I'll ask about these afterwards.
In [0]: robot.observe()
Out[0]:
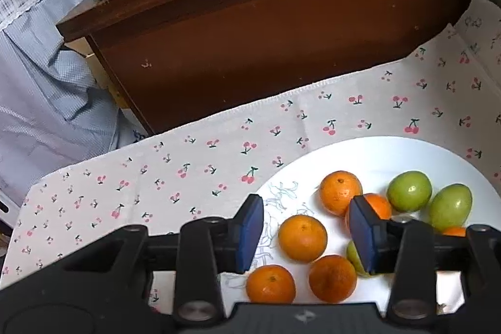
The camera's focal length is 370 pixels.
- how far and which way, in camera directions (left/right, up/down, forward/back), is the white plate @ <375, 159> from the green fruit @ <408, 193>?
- 1.3 cm to the left; 1.9 cm up; 5.2 cm forward
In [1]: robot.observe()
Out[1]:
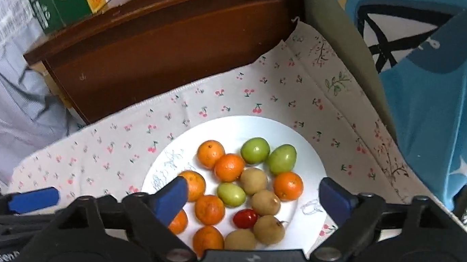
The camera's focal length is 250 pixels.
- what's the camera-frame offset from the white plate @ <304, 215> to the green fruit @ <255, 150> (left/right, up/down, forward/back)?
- 4.7 cm to the left; 6.0 cm up; 3.9 cm forward
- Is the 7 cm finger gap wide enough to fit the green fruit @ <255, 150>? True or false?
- true
